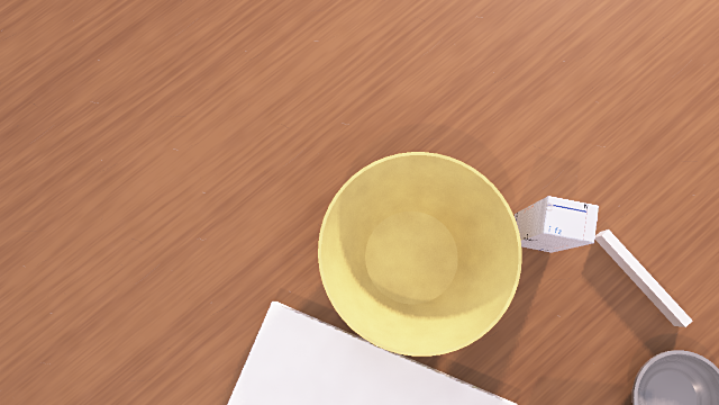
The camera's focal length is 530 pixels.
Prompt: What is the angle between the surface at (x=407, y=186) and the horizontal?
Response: approximately 61°

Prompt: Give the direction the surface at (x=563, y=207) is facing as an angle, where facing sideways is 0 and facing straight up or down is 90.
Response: approximately 90°

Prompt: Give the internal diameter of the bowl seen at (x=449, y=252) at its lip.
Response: approximately 6.5 inches

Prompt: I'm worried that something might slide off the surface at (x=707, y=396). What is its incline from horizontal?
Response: approximately 34°

